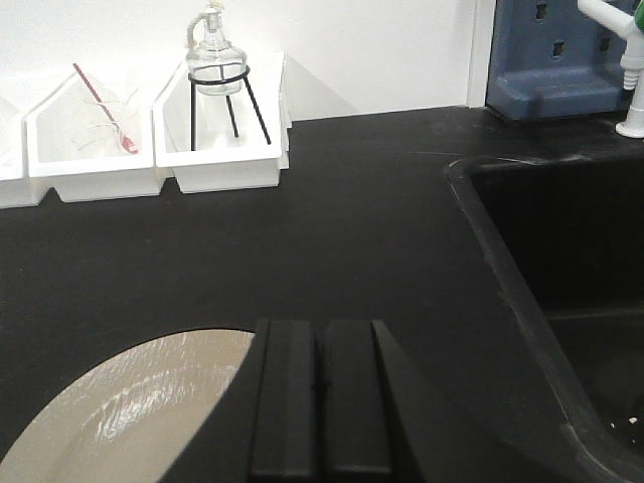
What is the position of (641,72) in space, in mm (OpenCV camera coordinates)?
(307, -148, 482)

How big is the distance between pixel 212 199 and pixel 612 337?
0.611 m

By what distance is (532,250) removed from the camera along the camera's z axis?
71.1 cm

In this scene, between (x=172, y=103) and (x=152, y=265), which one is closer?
(x=152, y=265)

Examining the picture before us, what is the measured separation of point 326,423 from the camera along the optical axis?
0.279ft

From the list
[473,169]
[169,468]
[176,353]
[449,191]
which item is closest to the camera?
[169,468]

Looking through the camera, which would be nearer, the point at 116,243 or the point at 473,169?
the point at 116,243

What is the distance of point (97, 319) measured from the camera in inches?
18.72

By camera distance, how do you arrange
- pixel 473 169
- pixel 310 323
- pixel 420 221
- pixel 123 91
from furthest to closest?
pixel 123 91 → pixel 473 169 → pixel 420 221 → pixel 310 323

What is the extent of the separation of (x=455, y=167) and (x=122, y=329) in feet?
1.433

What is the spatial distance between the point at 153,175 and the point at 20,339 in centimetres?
25.1

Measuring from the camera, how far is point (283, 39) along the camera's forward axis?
74.9 cm

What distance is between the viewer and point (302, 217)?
1.921 ft

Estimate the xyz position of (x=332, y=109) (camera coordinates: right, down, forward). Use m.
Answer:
(0.019, -0.192, 0.812)

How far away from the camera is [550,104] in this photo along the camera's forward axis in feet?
2.282

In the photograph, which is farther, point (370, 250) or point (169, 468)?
point (370, 250)

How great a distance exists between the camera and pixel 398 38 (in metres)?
0.752

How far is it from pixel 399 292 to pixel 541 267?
0.357m

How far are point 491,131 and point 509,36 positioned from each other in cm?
13.9

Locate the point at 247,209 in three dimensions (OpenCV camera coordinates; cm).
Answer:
(-9.0, -2.1, 60.9)

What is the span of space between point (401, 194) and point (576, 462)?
34.8 cm

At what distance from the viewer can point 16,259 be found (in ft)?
1.861

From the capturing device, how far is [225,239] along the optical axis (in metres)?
0.563
